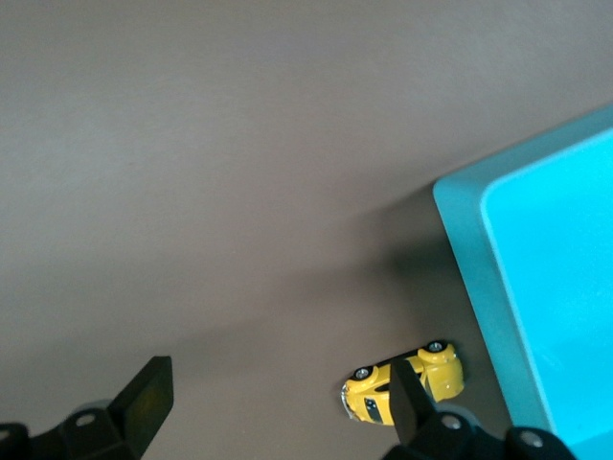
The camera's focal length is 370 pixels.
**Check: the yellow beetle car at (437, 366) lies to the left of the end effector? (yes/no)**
No

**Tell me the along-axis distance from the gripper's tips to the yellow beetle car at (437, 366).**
Approx. 141 mm

